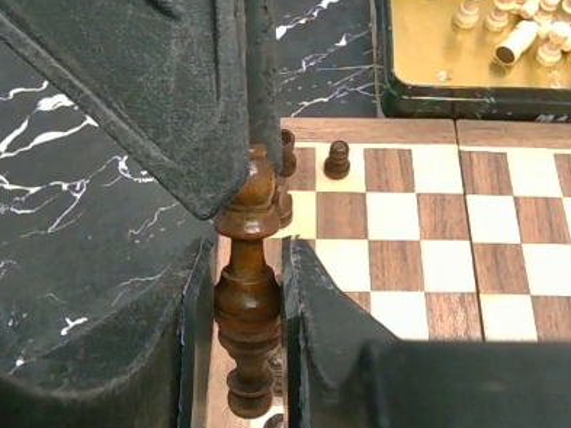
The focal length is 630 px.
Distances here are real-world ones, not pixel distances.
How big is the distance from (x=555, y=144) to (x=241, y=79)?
13.09 inches

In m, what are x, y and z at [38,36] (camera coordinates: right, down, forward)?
(-0.043, -0.031, 0.107)

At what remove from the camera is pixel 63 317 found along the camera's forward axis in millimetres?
365

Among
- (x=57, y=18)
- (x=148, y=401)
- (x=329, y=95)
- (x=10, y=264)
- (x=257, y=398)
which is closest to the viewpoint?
(x=148, y=401)

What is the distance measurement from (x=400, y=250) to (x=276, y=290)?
0.745 feet

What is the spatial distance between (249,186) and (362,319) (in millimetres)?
47

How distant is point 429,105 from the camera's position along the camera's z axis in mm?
389

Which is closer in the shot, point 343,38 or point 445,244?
point 445,244

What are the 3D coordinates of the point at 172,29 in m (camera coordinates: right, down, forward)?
(-0.020, -0.033, 0.109)

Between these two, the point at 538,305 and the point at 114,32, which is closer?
the point at 114,32

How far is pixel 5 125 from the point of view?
42.1cm

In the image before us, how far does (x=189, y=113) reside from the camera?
0.366 feet

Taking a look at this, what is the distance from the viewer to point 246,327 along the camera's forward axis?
0.140 meters

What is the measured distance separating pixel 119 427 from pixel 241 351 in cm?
9.0

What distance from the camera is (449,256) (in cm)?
35.7

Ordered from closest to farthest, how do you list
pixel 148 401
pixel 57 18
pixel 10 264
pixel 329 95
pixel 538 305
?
pixel 148 401 < pixel 57 18 < pixel 538 305 < pixel 10 264 < pixel 329 95

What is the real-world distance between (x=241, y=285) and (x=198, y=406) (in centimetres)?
3.2

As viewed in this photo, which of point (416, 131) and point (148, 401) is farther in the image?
point (416, 131)

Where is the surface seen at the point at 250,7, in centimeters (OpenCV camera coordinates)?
(-0.7, -3.9, 11.7)

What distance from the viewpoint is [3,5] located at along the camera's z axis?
0.104 metres

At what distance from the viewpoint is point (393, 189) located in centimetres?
37.5

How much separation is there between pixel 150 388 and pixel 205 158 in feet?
0.170

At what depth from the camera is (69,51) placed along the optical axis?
4.28 inches
